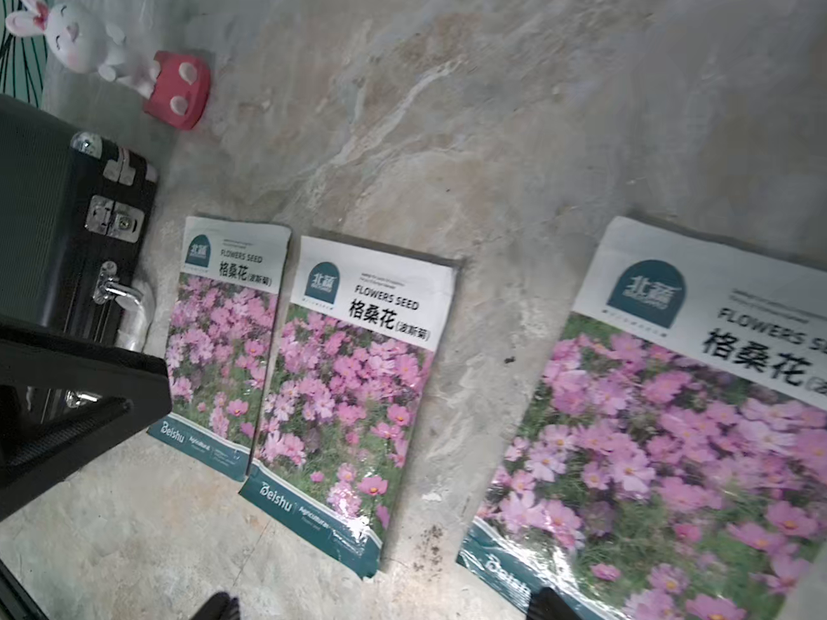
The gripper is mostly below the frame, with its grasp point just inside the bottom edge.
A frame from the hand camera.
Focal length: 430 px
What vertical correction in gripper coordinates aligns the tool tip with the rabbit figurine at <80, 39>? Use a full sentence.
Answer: The up/down move of the end effector in its own frame that lines it up with the rabbit figurine at <80, 39> is 148 mm up.
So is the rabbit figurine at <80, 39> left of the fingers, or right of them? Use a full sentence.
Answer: To bring the tool in line with the rabbit figurine at <80, 39>, nudge it left.
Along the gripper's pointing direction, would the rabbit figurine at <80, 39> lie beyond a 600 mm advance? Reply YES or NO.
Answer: NO
